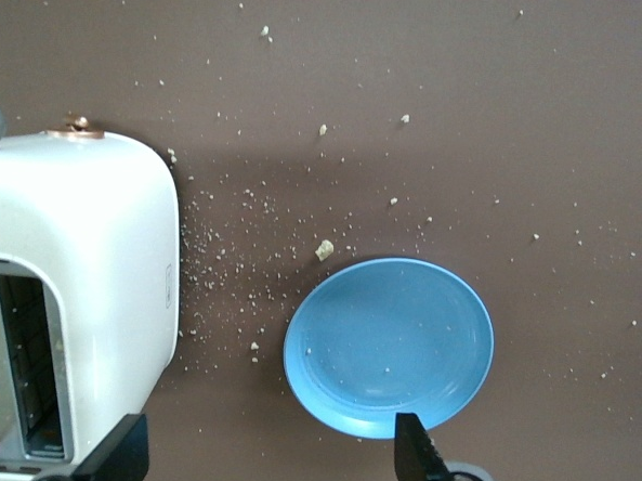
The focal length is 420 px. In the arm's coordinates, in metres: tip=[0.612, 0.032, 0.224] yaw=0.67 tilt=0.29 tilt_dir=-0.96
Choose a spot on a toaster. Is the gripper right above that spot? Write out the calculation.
Toaster: pixel (65, 223)
Spot straight below the gripper: (291, 236)
Gap right in the picture ≈ -0.109 m
Gap up in the picture ≈ 0.061 m
Picture right, in the arm's axes = (cos(yaw), sin(yaw)) = (cos(0.67), sin(0.67)) = (0.784, 0.621)
Picture up, in the arm's axes = (-sin(yaw), cos(yaw)) = (-0.621, 0.784)
Move = gap right · picture right + gap up · picture up = -0.109 · (0.784, 0.621) + 0.061 · (-0.621, 0.784) = (-0.123, -0.020) m
Target = tip + move = (0.612, 0.032) + (-0.123, -0.020) = (0.489, 0.012) m
Distance to move = √((-0.123)² + (-0.020)²) = 0.125 m
Lined up (within 0.02 m)? 0.125 ≥ 0.02, so no
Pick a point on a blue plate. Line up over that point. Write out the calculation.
Blue plate: pixel (390, 337)
Spot straight below the gripper: (291, 236)
Gap right in the picture ≈ 0.095 m
Gap up in the picture ≈ -0.103 m
Picture right, in the arm's axes = (cos(yaw), sin(yaw)) = (cos(0.67), sin(0.67)) = (0.784, 0.621)
Picture up, in the arm's axes = (-sin(yaw), cos(yaw)) = (-0.621, 0.784)
Move = gap right · picture right + gap up · picture up = 0.095 · (0.784, 0.621) + (-0.103) · (-0.621, 0.784) = (0.138, -0.022) m
Target = tip + move = (0.612, 0.032) + (0.138, -0.022) = (0.750, 0.010) m
Distance to move = √(0.138² + (-0.022)²) = 0.140 m
Lined up before moving (within 0.02 m)? 0.140 ≥ 0.02, so no
